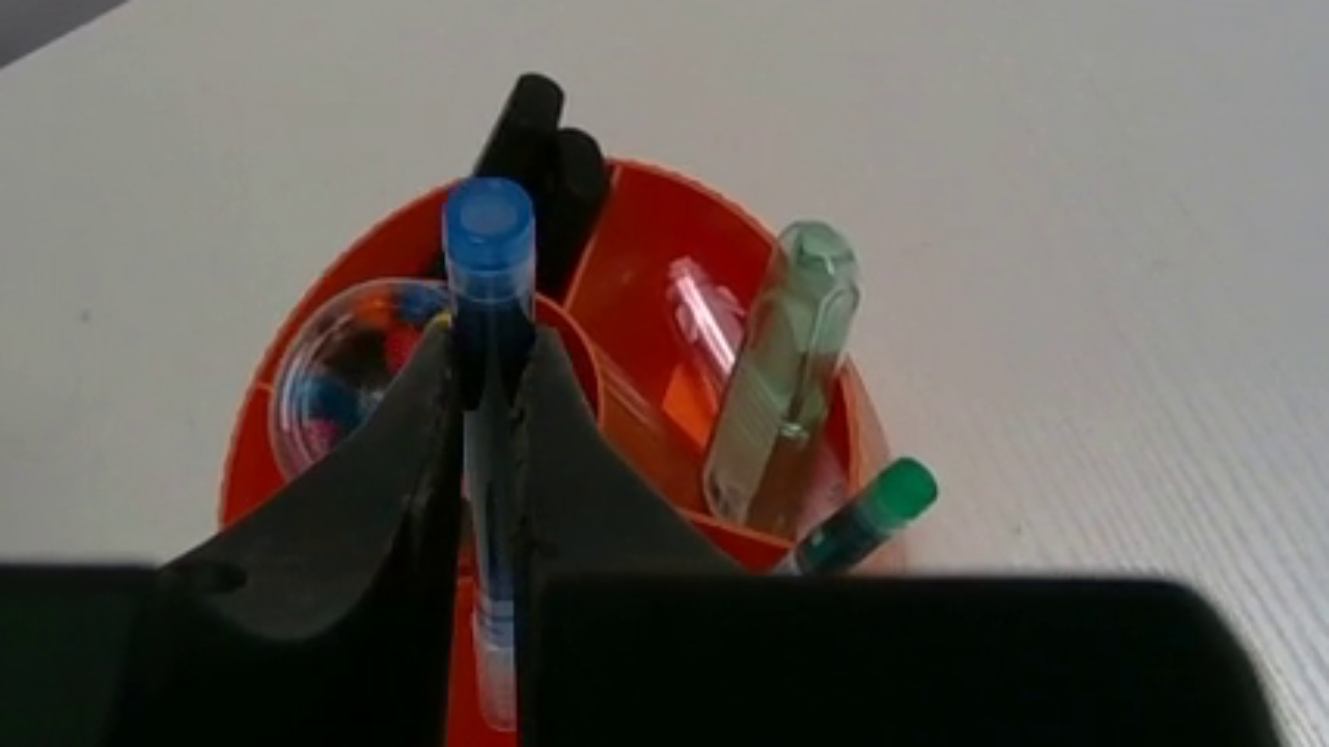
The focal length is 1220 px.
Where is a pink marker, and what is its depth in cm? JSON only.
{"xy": [704, 312], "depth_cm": 29.0}
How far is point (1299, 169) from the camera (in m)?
0.319
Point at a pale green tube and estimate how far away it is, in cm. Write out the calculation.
Pixel: (782, 375)
Edge pixels: (737, 360), (829, 389)
Size in pixels = √((829 − 737)² + (389 − 360)²) = 96 px
Physical size ≈ 2.0 cm
Depth = focal length × physical size ÷ size in pixels = 1220 × 2.0 ÷ 96 = 25.4 cm
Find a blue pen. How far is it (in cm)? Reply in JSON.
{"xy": [490, 234], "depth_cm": 12.9}
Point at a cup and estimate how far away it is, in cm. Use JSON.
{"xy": [689, 194], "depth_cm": 27.7}
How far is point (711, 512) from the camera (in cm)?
27.1
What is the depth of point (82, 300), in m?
0.476
